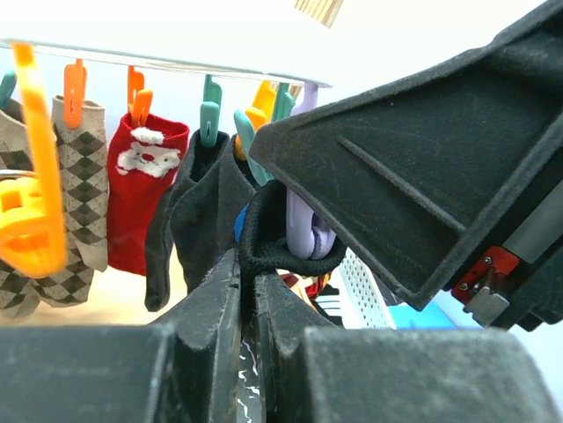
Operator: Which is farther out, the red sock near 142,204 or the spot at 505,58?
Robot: The red sock near 142,204.
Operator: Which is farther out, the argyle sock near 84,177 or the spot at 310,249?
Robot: The argyle sock near 84,177.
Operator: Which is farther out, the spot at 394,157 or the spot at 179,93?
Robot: The spot at 179,93.
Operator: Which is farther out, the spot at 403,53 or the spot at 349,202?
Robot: The spot at 403,53.
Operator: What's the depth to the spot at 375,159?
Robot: About 11.2 centimetres.
